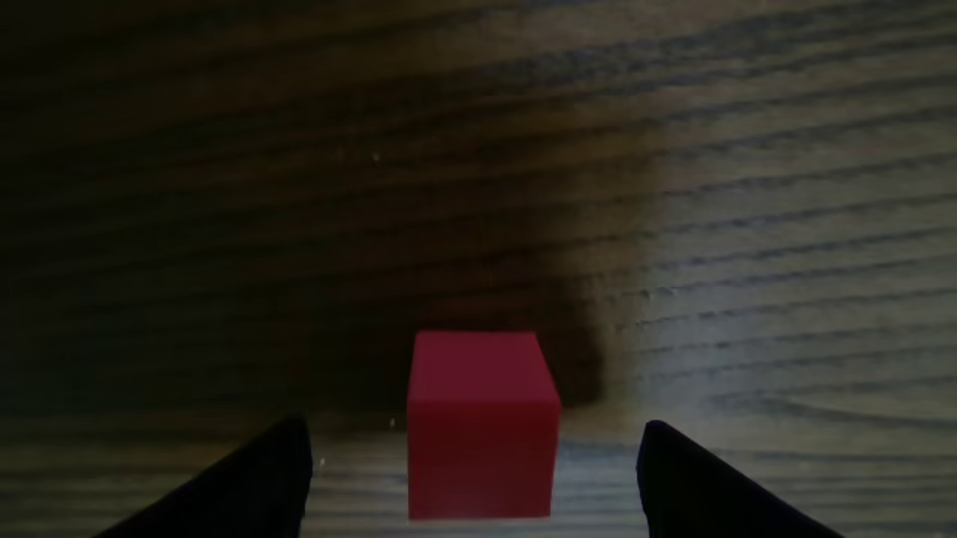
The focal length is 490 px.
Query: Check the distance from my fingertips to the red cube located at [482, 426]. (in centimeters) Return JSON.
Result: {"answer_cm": 2.3}
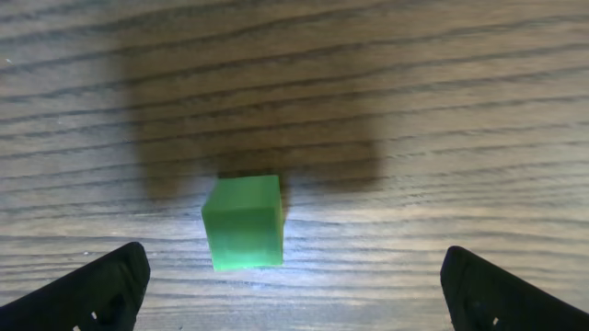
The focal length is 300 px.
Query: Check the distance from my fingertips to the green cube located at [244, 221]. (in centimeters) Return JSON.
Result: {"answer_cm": 2.2}
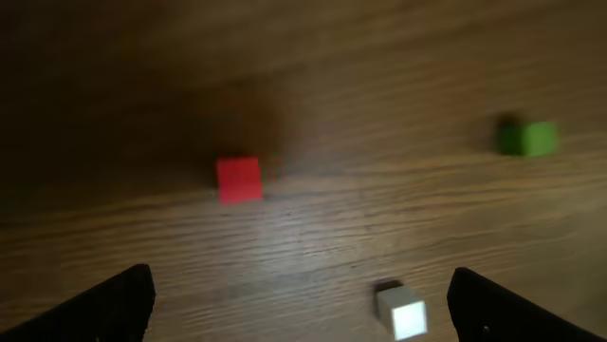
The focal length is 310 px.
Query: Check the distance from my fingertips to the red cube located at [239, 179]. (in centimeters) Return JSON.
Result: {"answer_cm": 12.5}
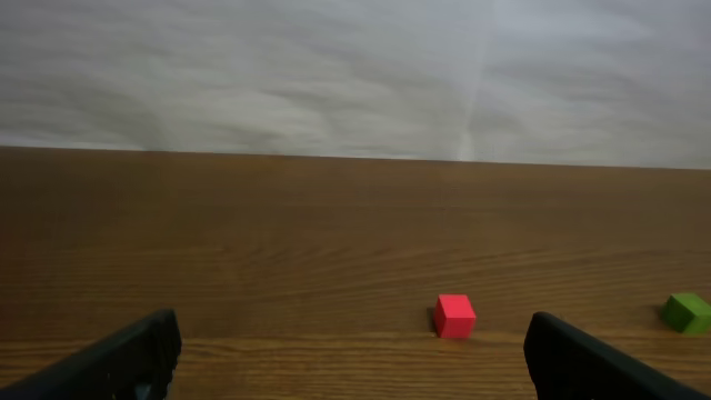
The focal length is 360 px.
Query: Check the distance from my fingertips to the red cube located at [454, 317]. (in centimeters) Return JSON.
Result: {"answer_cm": 23.6}
